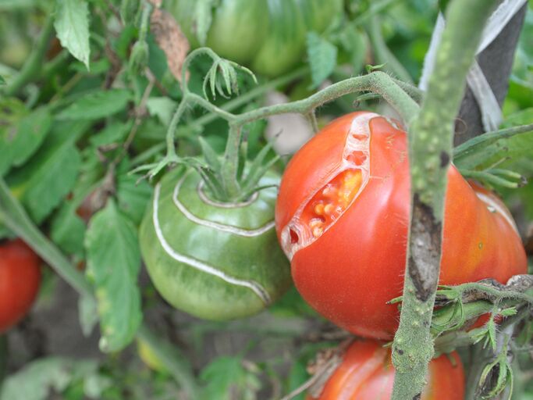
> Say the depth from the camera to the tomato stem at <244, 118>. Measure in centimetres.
around 35.4 cm
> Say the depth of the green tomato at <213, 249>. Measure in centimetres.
around 37.7 cm
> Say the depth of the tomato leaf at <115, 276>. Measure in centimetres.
around 44.5 cm
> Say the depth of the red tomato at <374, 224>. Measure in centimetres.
around 32.1 cm
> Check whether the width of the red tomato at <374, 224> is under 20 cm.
yes
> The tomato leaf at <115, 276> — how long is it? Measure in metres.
around 0.074 m
